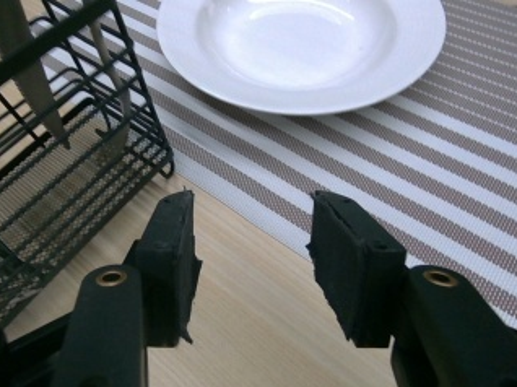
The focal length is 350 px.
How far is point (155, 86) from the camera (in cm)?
28.4
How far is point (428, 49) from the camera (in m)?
0.235
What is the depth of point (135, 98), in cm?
28.0
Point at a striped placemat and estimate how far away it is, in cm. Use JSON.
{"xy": [446, 158], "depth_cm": 23.2}
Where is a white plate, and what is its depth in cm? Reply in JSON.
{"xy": [293, 57], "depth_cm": 28.0}
